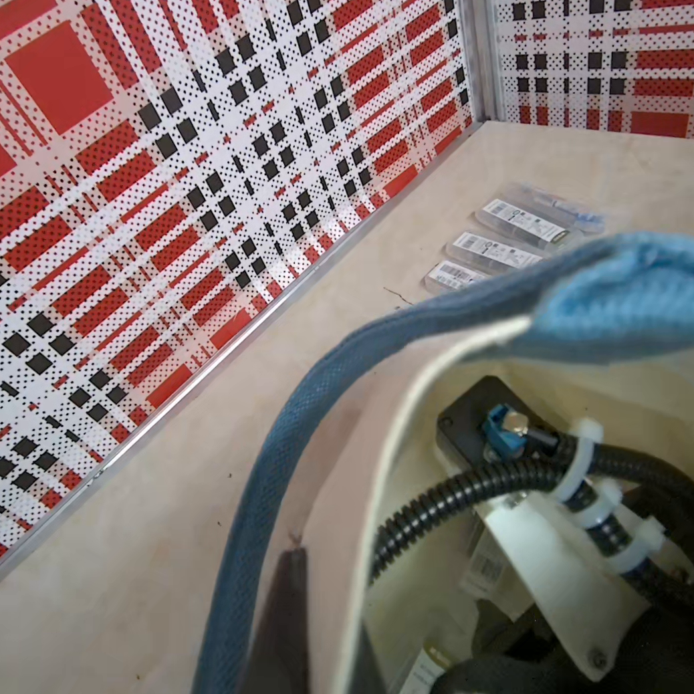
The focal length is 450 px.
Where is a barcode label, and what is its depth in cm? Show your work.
Pixel: (533, 224)
Edge pixels: (488, 204), (561, 237)
Size in the image = √((561 − 488)² + (237 − 204)²) = 80 px
Physical size ≈ 10.3 cm
Depth = focal length × physical size ÷ size in the image = 450 × 10.3 ÷ 80 = 57.9 cm
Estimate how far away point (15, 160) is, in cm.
44.2
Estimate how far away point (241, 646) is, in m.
0.12
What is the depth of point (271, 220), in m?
0.65
